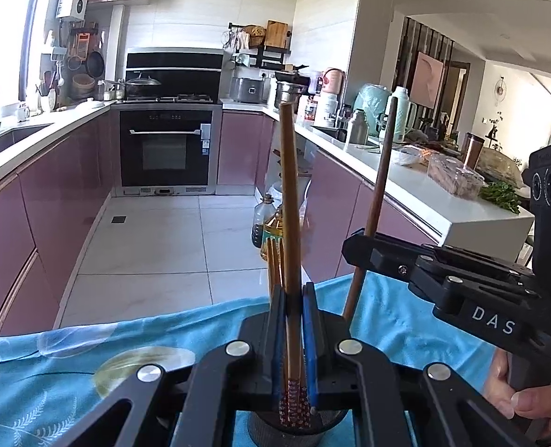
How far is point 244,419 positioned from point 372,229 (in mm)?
253

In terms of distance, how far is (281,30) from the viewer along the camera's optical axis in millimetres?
2342

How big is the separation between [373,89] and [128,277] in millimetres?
1746

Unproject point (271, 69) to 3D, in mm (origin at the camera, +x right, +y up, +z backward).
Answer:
(-59, 1495, -2516)

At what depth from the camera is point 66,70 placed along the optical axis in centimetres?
166.6

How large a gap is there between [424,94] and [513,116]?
1825 millimetres

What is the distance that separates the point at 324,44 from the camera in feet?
5.94

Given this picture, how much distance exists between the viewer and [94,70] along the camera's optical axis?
1947 millimetres

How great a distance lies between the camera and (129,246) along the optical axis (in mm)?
1673

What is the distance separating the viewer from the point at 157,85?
2085mm

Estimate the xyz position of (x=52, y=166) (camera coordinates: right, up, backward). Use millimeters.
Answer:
(-1020, 249, -998)

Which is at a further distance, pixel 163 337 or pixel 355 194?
pixel 355 194

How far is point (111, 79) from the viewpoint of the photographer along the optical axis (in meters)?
2.07

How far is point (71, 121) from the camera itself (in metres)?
1.18

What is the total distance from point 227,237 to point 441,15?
352.7 centimetres

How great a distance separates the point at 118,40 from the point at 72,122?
1.41 m

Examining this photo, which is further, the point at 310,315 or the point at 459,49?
the point at 459,49

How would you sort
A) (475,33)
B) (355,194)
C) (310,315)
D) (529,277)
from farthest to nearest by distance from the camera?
(475,33), (355,194), (529,277), (310,315)

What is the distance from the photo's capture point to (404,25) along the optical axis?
271.4cm

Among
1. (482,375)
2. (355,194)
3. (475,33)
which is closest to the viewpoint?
(482,375)

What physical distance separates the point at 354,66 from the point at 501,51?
345.3cm

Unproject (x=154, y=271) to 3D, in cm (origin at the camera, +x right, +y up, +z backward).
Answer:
(-69.0, -27.3, -152.0)

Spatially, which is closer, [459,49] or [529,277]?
[529,277]
